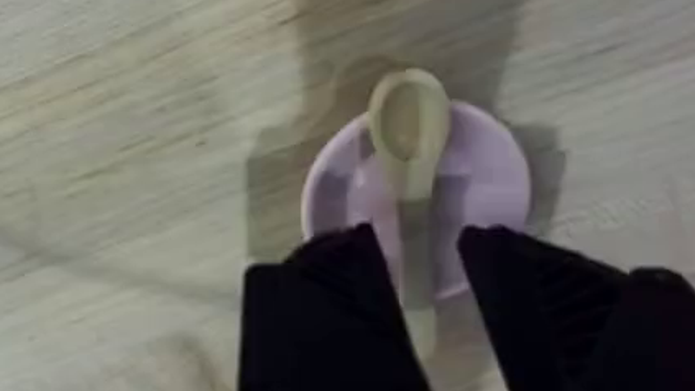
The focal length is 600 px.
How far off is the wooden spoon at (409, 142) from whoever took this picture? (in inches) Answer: 7.7
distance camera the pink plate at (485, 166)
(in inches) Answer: 8.3
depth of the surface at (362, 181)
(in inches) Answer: 8.3
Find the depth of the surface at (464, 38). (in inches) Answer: 7.9
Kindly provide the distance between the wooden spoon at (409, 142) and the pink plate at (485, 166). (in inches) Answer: 1.3
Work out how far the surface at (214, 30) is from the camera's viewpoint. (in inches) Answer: 7.4
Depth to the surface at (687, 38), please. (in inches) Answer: 8.3
